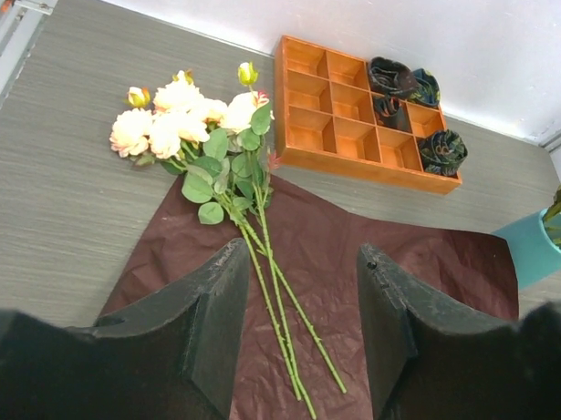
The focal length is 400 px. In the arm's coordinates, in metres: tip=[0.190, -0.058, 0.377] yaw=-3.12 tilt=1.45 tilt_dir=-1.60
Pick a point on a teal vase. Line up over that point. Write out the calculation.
Teal vase: pixel (542, 258)
Going straight down, the gripper lands at: (172, 383)
Offset right in the picture ≈ 0.387 m
Offset up in the picture ≈ 0.138 m
Picture right, in the arm's axes = (cos(yaw), sin(yaw)) = (cos(-3.12), sin(-3.12)) = (-1.000, -0.022)
Picture up, in the arm's axes = (-sin(yaw), cos(yaw)) = (0.022, -1.000)
Move = offset right * picture right + offset up * picture up = 0.387 * (-1.000, -0.022) + 0.138 * (0.022, -1.000) = (-0.384, -0.147) m
Goal = tip + move = (0.190, -0.058) + (-0.384, -0.147) = (-0.194, -0.205) m
Distance to move = sqrt((-0.384)^2 + (-0.147)^2) = 0.411 m
Lined up before moving (within 0.02 m)? 0.411 >= 0.02, so no
